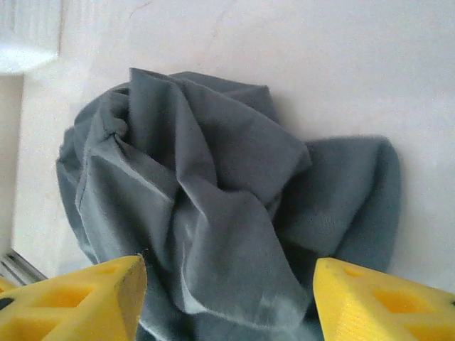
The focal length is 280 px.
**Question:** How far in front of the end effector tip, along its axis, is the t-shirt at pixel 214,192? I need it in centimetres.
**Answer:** Approx. 4.9 cm.

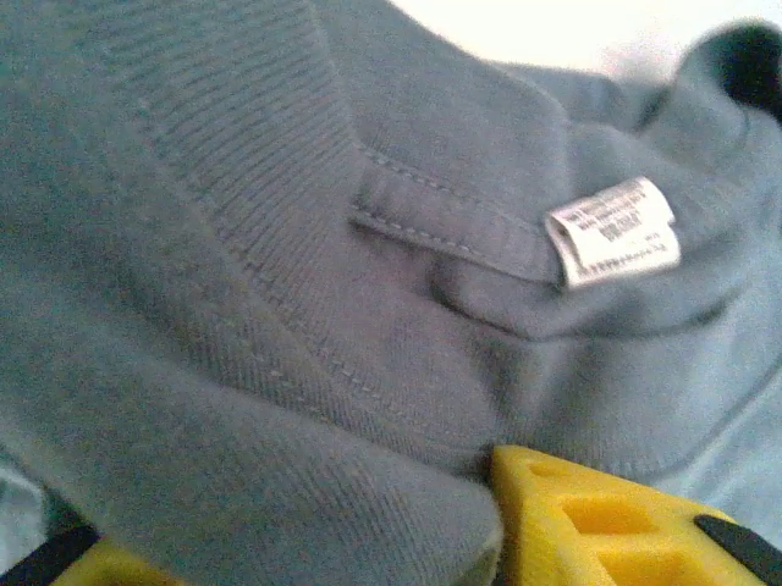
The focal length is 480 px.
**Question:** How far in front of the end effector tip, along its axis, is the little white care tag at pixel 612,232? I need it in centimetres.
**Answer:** Approx. 3.1 cm.

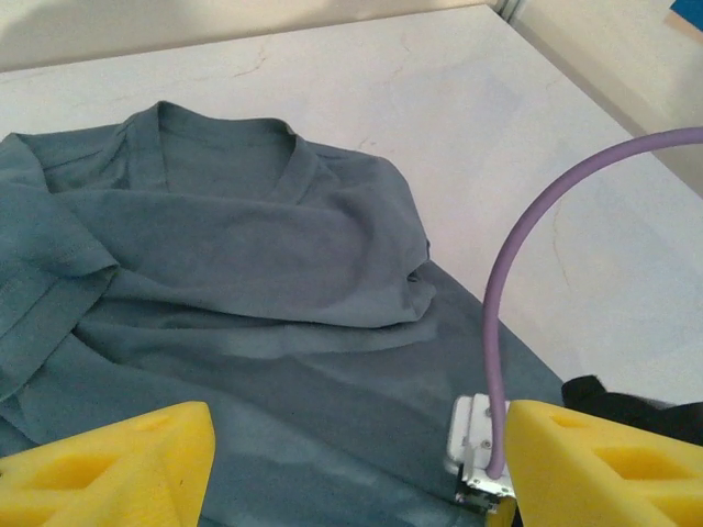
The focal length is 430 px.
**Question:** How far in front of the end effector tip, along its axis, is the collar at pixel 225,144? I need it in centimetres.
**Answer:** Approx. 39.7 cm.

